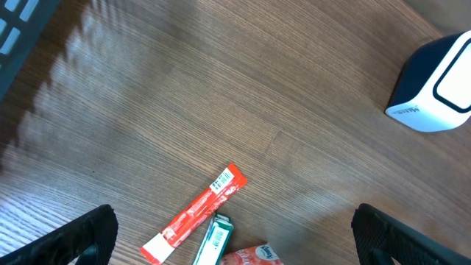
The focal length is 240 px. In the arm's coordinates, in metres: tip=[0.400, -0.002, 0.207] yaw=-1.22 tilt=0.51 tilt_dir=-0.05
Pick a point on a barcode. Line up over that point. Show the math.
Barcode: at (218, 236)
Where the gripper would land: (198, 161)
Error right in the image ≈ 0.021 m
Error up in the image ≈ -0.086 m
Image right, in the arm's axes = (cos(yaw), sin(yaw)) = (cos(-1.22), sin(-1.22)) = (0.344, -0.939)
Image up, in the arm's axes = (-sin(yaw), cos(yaw)) = (0.939, 0.344)
Move = error right · image right + error up · image up = 0.021 · (0.344, -0.939) + (-0.086) · (0.939, 0.344) = (-0.074, -0.049) m
New position = tip + move = (0.400, -0.002) + (-0.074, -0.049) = (0.326, -0.051) m
Length of the move = √((-0.074)² + (-0.049)²) = 0.089 m
Lined up already (within 0.02 m)? 0.089 ≥ 0.02, so no
